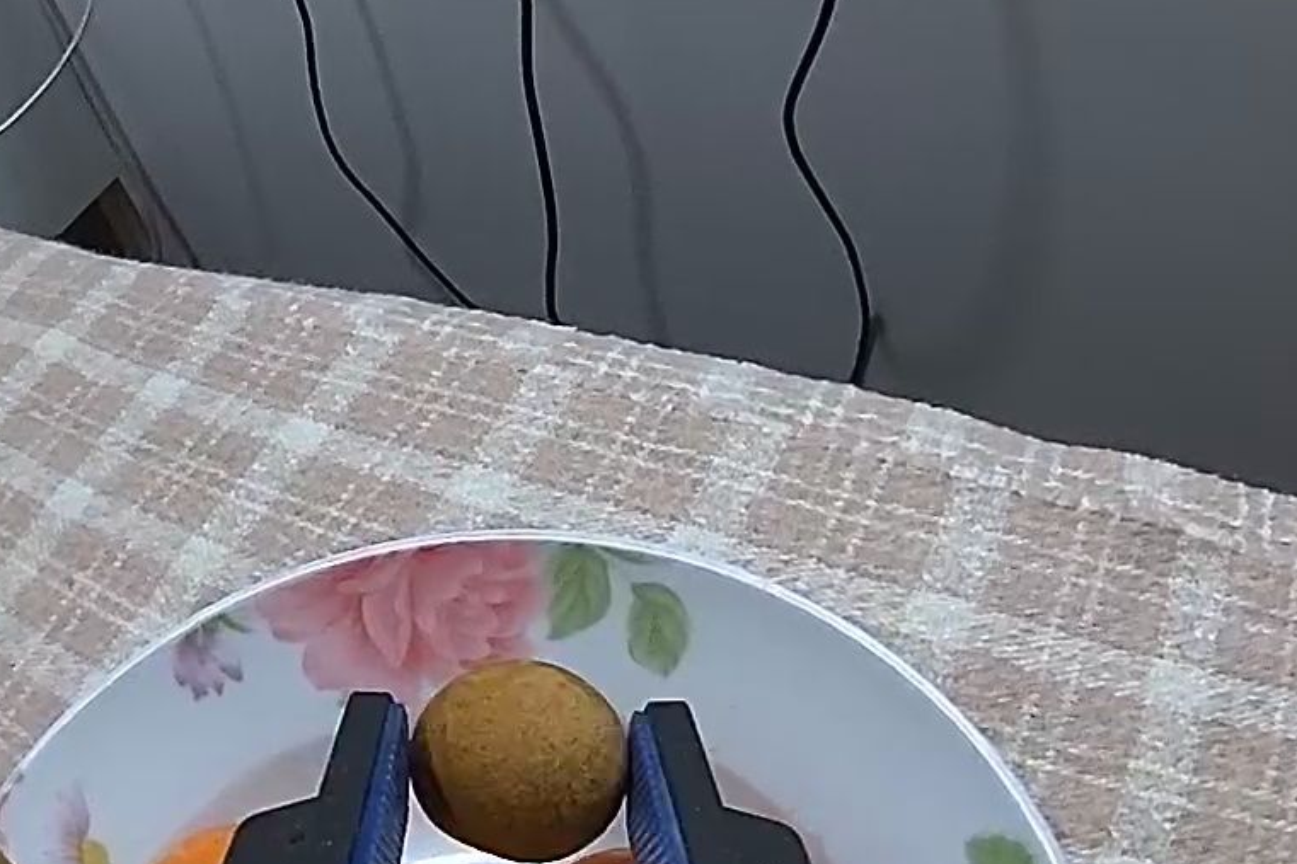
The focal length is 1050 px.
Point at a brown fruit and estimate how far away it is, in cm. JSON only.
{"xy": [517, 762], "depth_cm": 11.0}
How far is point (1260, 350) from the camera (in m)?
0.327
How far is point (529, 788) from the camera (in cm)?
11.0
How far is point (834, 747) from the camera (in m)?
0.142
